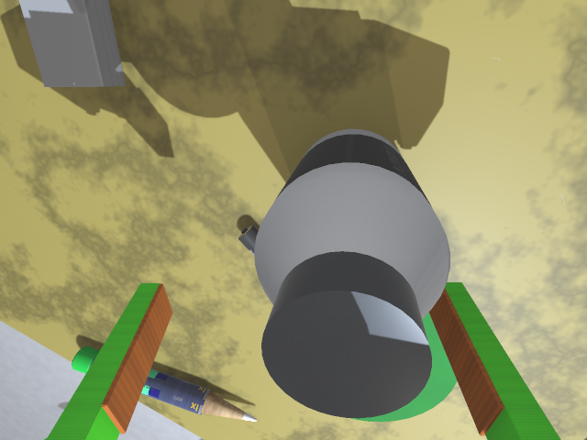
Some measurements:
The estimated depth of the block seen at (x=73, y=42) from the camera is 13 centimeters.
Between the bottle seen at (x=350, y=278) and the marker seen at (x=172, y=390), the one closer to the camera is the bottle.
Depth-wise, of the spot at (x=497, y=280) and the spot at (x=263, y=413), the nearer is the spot at (x=497, y=280).
